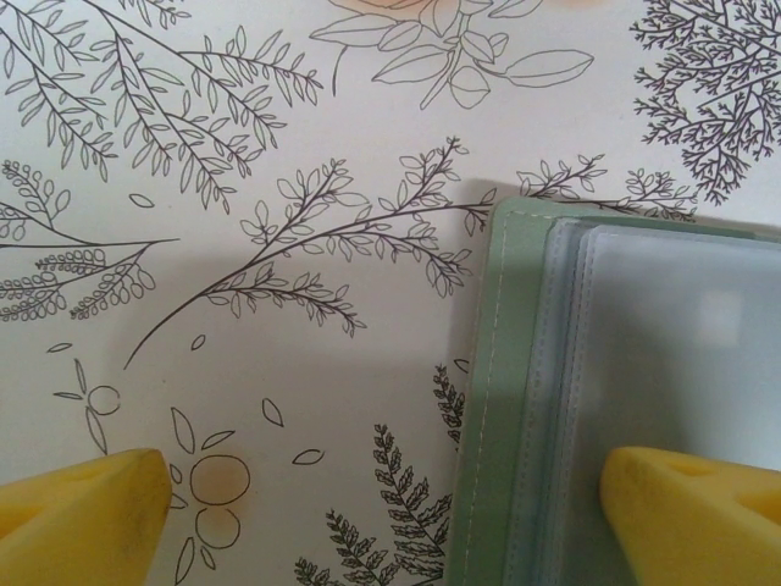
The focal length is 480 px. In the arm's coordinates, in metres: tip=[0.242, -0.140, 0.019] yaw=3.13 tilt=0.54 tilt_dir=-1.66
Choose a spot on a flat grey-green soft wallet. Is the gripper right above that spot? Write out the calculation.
Flat grey-green soft wallet: at (488, 402)
Going straight down, the gripper lands at: (401, 456)
Offset right in the picture ≈ 0.018 m
Offset up in the picture ≈ 0.012 m
Picture right, in the arm's axes = (cos(yaw), sin(yaw)) = (cos(3.13), sin(3.13)) = (-1.000, 0.012)
Picture up, in the arm's axes = (-sin(yaw), cos(yaw)) = (-0.012, -1.000)
Move = offset right × picture right + offset up × picture up = 0.018 × (-1.000, 0.012) + 0.012 × (-0.012, -1.000) = (-0.018, -0.012) m
Target = tip + move = (0.242, -0.140) + (-0.018, -0.012) = (0.224, -0.152) m
Distance to move = √((-0.018)² + (-0.012)²) = 0.022 m
Lined up (within 0.02 m)? 0.022 ≥ 0.02, so no
